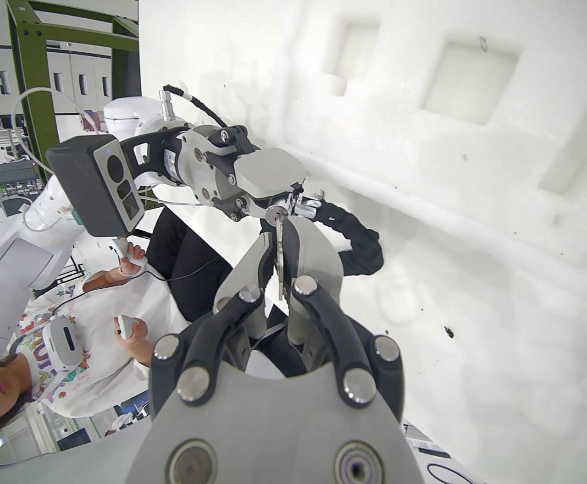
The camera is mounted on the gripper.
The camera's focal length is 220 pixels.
What is the true 3D distance from pixel [343, 351] to pixel [424, 206]?
=> 6.4 inches
Compare the depth of pixel [219, 321] and pixel [132, 371]; which is closer to the camera?
=> pixel [219, 321]
From where this photo was taken, how far away is pixel [322, 140]?
=> 8.4 inches
